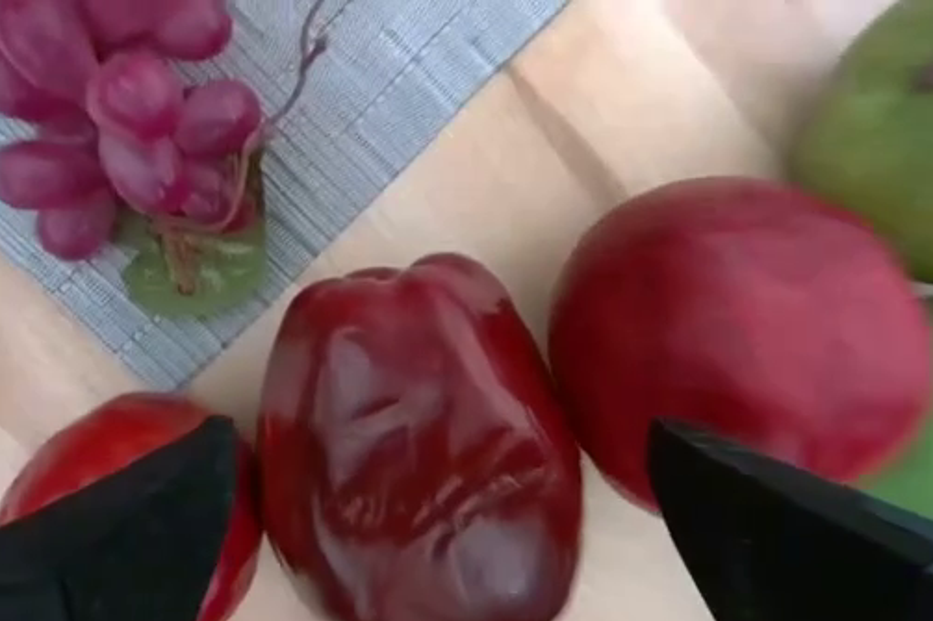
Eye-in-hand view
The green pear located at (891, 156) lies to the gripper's right.
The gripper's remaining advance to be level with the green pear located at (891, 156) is 0.062 metres.
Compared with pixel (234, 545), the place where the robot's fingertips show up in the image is higher.
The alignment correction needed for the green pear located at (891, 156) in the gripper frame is 0.115 metres right and 0.045 metres up.
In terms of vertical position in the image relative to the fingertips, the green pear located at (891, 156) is further up.
